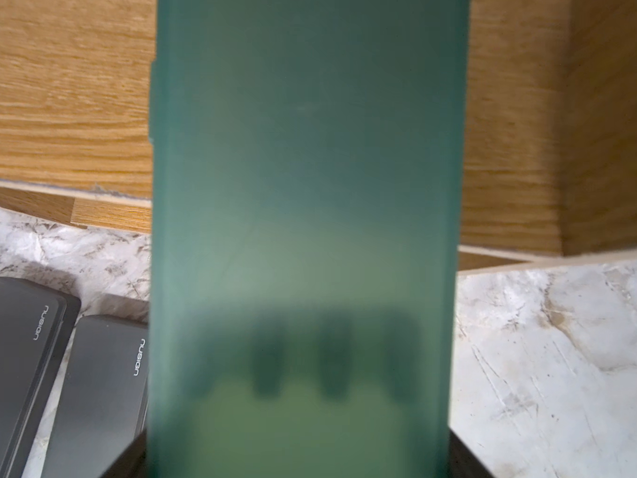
Q: In the gripper's own frame, what's the up/down move from the current aim to the green case at (x=309, y=77)? (in centimeters)
A: 8.8 centimetres up in the wrist view.
Q: How much more must the gripper move forward for its fingers to be level with the green case at (x=309, y=77)? (in centimeters)
A: Still 1.5 centimetres.
Q: Which way is the green case at (x=309, y=77) from the fingertips, left or right, and how far? (in centimeters)
A: Should be 0.2 centimetres to the right.
